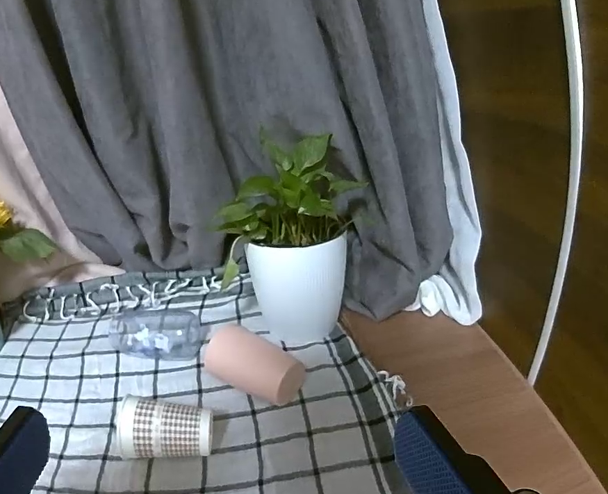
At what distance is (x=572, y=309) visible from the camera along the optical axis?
40.4cm

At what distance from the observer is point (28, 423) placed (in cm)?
7.9

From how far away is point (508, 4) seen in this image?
0.406 meters

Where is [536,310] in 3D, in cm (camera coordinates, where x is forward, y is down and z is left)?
(47.2, 7.0, -29.3)

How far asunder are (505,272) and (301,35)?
414 mm

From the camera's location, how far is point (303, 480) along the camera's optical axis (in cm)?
37.6

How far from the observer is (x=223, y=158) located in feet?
2.111

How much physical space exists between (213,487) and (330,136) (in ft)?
1.515

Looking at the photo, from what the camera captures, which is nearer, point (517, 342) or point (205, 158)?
point (517, 342)

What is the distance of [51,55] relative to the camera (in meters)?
0.519

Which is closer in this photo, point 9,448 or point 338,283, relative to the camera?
point 9,448

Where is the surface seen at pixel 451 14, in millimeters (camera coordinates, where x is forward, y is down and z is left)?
(516, -326, -222)

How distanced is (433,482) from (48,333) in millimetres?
728

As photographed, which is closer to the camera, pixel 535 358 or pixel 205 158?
pixel 535 358

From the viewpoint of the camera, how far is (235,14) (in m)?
0.542

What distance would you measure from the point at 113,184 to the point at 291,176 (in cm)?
32.7

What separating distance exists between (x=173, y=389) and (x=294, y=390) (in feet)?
0.519

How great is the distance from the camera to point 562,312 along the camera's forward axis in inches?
16.61

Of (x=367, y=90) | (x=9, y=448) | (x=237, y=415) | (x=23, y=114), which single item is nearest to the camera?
(x=9, y=448)

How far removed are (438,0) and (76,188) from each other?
25.04 inches

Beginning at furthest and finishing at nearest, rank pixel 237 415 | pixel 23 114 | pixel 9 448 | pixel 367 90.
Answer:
pixel 23 114, pixel 367 90, pixel 237 415, pixel 9 448

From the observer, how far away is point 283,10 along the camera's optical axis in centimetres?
51.6

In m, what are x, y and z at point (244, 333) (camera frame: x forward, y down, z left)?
(0.500, 0.104, 0.071)
